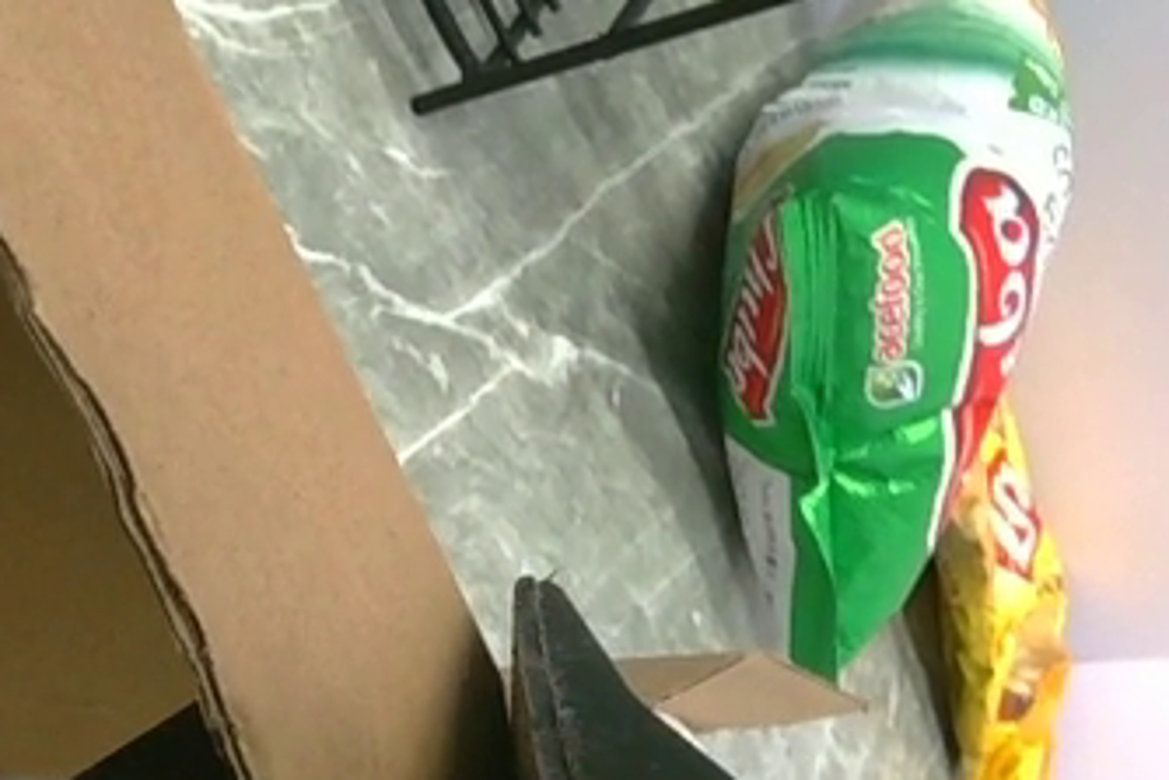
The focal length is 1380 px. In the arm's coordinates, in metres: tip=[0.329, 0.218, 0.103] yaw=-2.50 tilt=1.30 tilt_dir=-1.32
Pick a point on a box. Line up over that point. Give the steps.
Box: pixel (141, 274)
Going straight down, the gripper lands at: (83, 634)
Offset right in the image ≈ -0.061 m (measured in the arm's xy plane; from this camera angle, the point appears right of the landing spot)
Offset up in the image ≈ 0.017 m
Image right, in the arm's axes = (cos(yaw), sin(yaw)) = (cos(-2.50), sin(-2.50)) = (-0.801, -0.598)
Image up, in the arm's axes = (-sin(yaw), cos(yaw)) = (0.598, -0.801)
Move = offset right × image right + offset up × image up = -0.061 × (-0.801, -0.598) + 0.017 × (0.598, -0.801) = (0.059, 0.023) m
Target = tip + move = (0.329, 0.218) + (0.059, 0.023) = (0.388, 0.241) m
Distance to move = √(0.059² + 0.023²) = 0.063 m
Lined up to begin with (within 0.02 m)? 0.063 ≥ 0.02, so no
